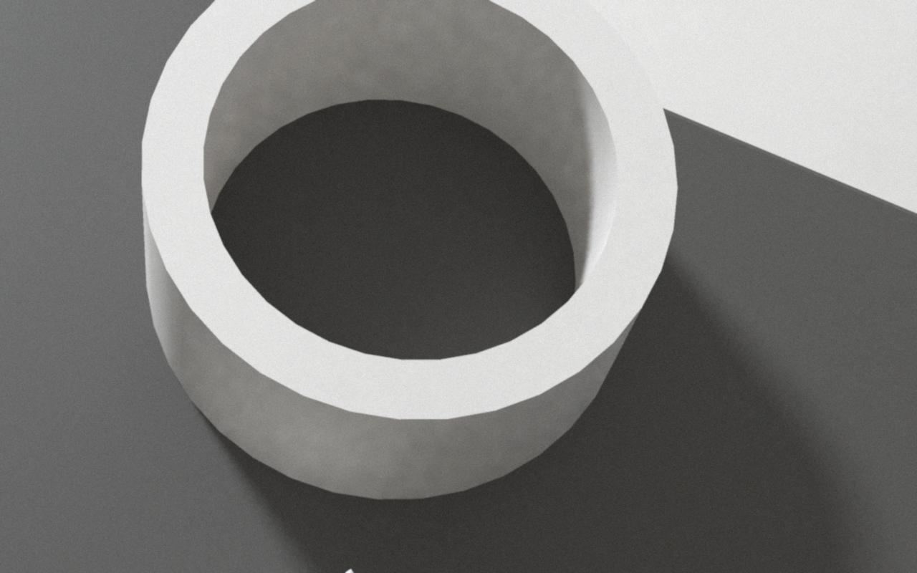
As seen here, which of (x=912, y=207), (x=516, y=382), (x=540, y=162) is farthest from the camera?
(x=912, y=207)

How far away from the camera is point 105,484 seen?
0.417 meters

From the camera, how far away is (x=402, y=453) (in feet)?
1.300

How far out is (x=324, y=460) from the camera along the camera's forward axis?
1.334ft

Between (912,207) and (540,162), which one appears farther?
(912,207)

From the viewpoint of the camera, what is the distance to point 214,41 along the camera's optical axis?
15.84 inches

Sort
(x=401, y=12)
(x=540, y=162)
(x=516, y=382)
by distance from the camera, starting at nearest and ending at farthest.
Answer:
(x=516, y=382) < (x=401, y=12) < (x=540, y=162)

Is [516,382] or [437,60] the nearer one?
[516,382]

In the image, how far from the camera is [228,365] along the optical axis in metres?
0.388

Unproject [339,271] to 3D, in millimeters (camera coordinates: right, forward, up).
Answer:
(-24, 440, 3)

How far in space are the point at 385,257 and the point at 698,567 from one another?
8.8cm

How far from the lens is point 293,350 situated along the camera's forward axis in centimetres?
38.1

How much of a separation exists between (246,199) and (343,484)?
65mm

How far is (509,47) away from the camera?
42.4 centimetres

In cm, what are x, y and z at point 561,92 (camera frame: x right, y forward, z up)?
(2.0, 42.1, 3.8)

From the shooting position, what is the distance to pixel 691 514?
1.406ft

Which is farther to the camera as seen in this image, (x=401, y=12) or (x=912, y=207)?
(x=912, y=207)

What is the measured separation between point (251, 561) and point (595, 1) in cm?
88.3

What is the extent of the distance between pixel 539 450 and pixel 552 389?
4.3 cm

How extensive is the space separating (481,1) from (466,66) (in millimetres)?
26

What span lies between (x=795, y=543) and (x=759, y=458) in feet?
0.061

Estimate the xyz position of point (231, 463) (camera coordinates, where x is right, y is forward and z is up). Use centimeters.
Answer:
(-4.4, 42.2, -3.4)

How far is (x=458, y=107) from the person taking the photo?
0.453 m
